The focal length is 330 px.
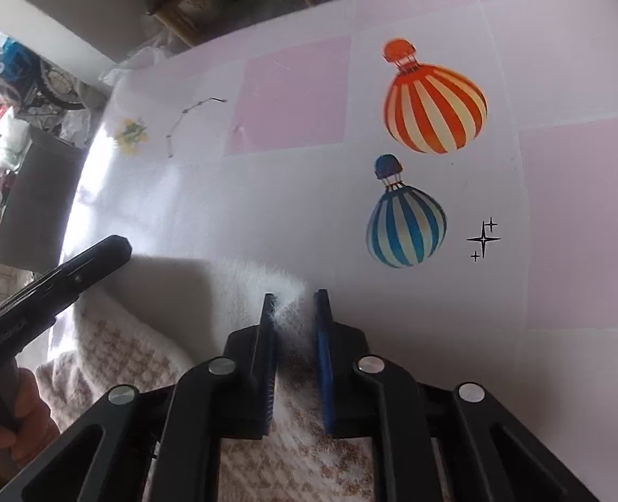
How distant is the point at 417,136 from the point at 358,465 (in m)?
0.159

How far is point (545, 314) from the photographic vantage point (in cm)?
10.7

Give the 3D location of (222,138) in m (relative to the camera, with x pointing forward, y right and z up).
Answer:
(0.221, -0.062, 0.081)

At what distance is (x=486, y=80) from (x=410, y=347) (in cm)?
13.9

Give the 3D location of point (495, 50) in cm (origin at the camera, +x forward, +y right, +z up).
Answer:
(13.4, 10.5, 10.7)

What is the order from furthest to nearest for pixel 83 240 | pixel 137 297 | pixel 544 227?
pixel 83 240
pixel 137 297
pixel 544 227

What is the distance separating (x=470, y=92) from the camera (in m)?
0.142

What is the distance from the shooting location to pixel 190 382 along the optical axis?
7.1 cm

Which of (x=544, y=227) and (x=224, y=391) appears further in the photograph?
(x=544, y=227)

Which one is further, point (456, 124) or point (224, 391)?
point (456, 124)

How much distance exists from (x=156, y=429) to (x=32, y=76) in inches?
74.24

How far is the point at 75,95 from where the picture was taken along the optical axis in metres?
1.289

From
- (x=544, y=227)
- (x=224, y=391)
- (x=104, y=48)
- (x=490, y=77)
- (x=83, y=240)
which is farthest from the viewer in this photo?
(x=104, y=48)

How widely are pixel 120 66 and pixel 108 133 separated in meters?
1.001

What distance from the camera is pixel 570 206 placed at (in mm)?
106

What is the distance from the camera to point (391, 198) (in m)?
0.156

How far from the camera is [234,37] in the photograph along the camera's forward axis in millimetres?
248

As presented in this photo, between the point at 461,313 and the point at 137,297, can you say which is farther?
the point at 137,297

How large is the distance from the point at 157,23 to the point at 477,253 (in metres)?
1.493

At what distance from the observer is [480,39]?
13.9 cm

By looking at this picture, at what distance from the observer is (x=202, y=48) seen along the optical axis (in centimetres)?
26.7

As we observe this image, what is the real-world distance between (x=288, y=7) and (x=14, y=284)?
2519 mm

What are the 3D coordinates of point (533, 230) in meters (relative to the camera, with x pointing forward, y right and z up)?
(0.117, 0.096, 0.007)
